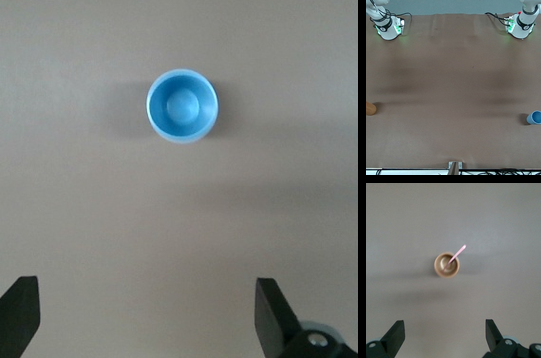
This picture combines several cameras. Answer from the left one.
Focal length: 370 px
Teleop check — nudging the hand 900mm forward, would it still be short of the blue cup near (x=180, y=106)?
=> nope
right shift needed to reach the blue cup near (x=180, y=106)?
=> yep
